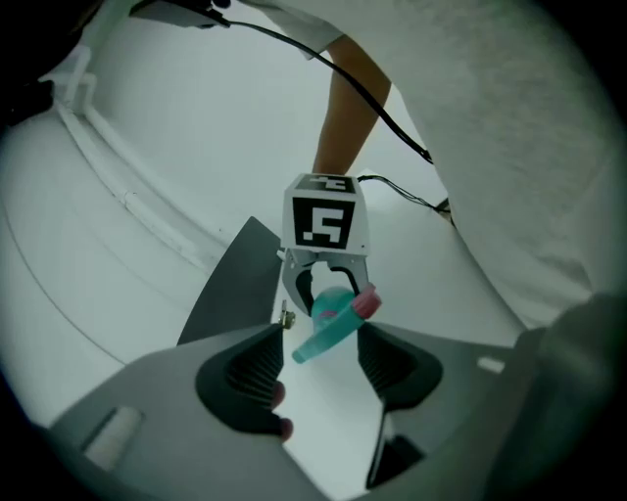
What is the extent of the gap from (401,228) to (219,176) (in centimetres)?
76.2

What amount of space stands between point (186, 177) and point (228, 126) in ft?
1.06

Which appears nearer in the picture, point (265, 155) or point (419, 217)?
point (419, 217)

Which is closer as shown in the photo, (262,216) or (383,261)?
(383,261)

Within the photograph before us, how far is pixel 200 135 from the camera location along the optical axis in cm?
46.5

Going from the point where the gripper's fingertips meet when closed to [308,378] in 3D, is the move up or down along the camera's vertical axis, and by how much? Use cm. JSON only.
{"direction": "down", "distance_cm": 22.9}

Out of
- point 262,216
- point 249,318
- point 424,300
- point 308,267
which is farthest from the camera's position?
point 262,216

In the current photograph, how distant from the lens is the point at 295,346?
0.34 metres

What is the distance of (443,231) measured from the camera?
262 millimetres

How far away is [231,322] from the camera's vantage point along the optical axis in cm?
35.4

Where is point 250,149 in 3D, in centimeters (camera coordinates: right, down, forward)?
(-28.1, -43.7, 53.8)

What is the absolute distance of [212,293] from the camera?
0.35 metres

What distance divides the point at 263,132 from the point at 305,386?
0.86 metres

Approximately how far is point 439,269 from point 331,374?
0.962 feet

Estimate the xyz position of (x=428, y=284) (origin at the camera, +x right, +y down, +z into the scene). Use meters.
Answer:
(0.210, 0.064, 0.231)

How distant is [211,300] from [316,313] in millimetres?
321

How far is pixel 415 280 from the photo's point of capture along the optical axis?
254 millimetres

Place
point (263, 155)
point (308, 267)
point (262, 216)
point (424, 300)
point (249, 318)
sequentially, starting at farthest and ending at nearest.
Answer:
point (262, 216) → point (263, 155) → point (249, 318) → point (424, 300) → point (308, 267)

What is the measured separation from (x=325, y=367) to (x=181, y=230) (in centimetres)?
83.9

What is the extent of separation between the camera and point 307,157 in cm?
58.9

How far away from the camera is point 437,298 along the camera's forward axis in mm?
207

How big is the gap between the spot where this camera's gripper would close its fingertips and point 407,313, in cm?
20.7

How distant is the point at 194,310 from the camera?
0.29m

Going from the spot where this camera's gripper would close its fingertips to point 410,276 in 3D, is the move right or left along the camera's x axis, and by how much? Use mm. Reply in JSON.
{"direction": "right", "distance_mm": 185}

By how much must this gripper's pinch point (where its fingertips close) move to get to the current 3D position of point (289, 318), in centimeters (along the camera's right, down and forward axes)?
(-8.4, 15.0, 29.9)

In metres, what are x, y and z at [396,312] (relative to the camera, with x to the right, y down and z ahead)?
(0.151, 0.118, 0.244)

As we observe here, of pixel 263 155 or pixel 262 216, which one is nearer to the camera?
pixel 263 155
